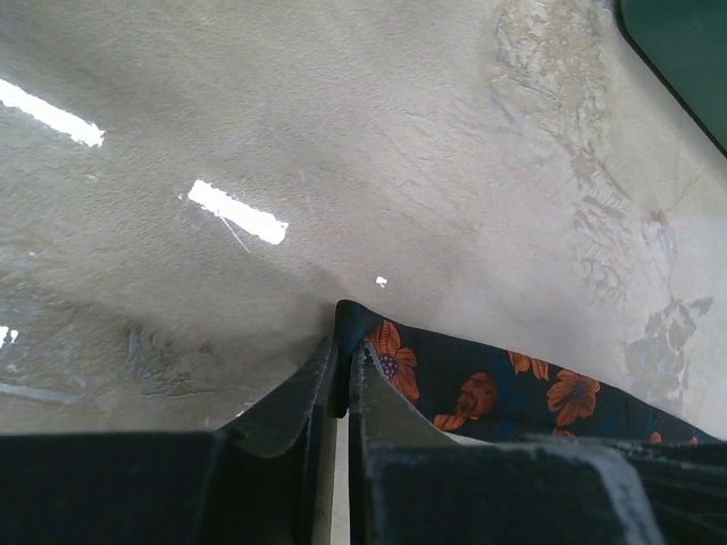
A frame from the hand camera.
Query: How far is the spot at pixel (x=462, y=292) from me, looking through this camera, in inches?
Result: 7.7 in
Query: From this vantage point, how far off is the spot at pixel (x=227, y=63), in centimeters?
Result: 13.5 cm
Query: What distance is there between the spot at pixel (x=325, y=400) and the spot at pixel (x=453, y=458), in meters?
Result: 0.065 m
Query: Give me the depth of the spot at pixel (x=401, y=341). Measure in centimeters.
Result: 17.8 cm
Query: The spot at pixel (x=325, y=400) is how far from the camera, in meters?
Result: 0.094 m
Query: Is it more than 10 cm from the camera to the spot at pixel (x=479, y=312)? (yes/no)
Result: yes
